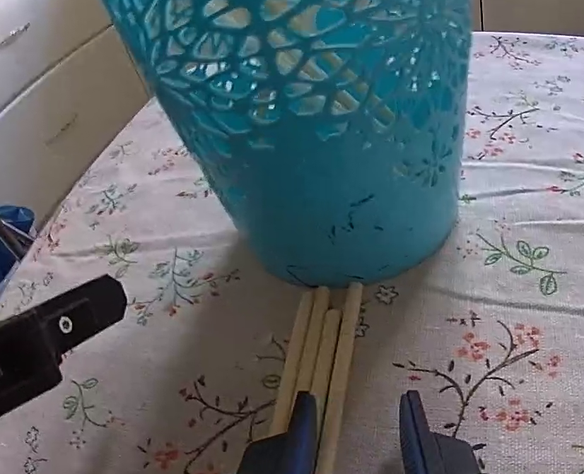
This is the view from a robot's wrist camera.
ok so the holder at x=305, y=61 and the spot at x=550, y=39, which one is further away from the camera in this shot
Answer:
The spot at x=550, y=39 lies farther out.
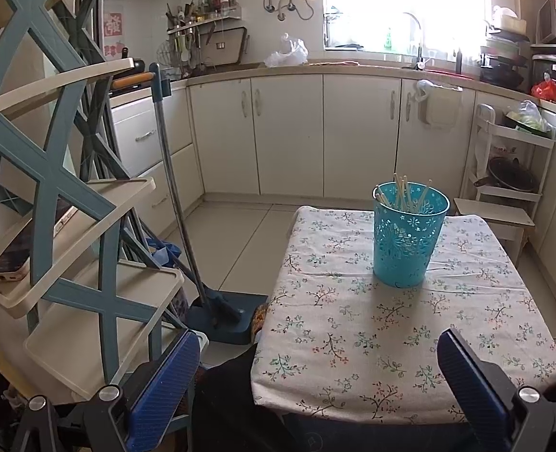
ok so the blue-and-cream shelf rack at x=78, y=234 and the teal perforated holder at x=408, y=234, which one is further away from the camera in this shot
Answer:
The teal perforated holder lies farther out.
